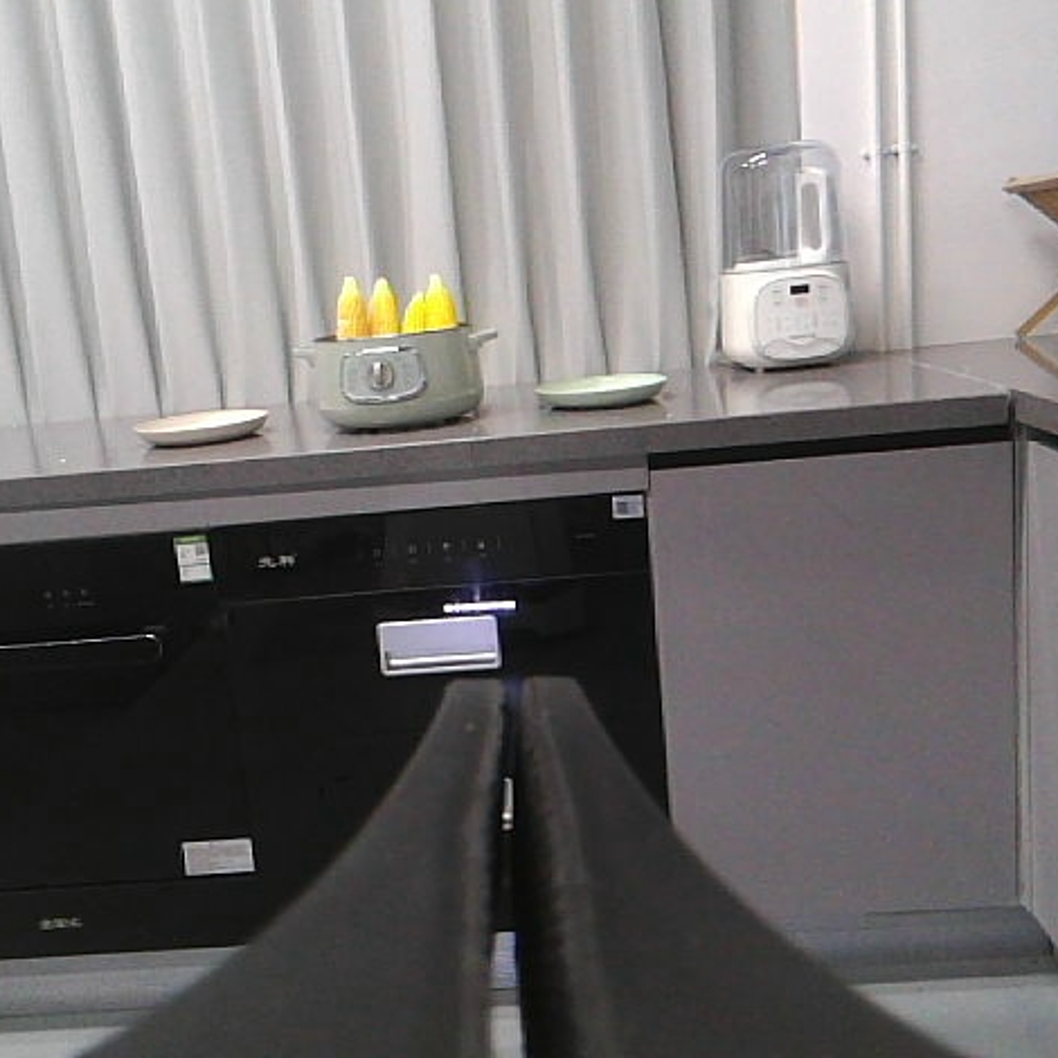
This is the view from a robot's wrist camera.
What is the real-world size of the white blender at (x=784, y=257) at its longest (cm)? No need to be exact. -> approximately 36 centimetres
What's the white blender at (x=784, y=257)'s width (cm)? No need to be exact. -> approximately 20 centimetres
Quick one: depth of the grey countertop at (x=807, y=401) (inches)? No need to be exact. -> approximately 58 inches
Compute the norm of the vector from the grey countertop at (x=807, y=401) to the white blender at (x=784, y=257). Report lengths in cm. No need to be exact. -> approximately 45 centimetres
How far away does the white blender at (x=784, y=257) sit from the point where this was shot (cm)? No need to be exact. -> approximately 184 centimetres
